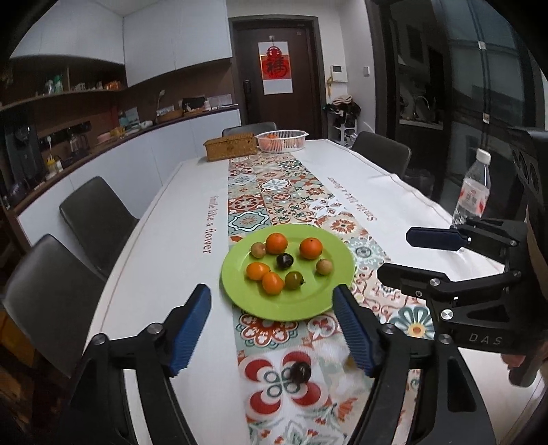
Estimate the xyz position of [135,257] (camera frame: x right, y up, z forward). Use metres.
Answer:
(-0.327, -0.060, 0.427)

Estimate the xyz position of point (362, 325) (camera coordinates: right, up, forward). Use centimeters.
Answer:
(4.0, -4.1, 8.0)

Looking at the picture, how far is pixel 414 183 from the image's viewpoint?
1.85 m

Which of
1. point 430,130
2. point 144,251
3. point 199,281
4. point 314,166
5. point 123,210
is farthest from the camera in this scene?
point 430,130

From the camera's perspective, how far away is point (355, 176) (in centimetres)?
66.8

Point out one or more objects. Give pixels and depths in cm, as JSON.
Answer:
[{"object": "green plate", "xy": [261, 305], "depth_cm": 28.7}, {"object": "table", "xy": [165, 219], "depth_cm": 55.4}, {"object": "white basket", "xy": [283, 141], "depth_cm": 91.7}, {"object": "dark fruit", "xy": [300, 372], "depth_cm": 19.6}]

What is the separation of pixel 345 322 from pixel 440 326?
52 millimetres

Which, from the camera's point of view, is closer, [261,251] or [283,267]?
[283,267]

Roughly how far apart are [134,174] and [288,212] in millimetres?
1376

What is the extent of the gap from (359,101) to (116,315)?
243.6 cm

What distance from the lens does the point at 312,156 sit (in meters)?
0.88

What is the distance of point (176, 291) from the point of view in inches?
13.29

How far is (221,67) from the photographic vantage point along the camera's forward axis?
1.58m

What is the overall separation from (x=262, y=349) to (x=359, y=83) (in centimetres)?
237.4

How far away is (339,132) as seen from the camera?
2006 mm

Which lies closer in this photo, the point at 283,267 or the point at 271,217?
the point at 283,267

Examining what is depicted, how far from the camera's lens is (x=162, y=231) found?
505 mm

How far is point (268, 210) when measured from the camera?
52.6cm
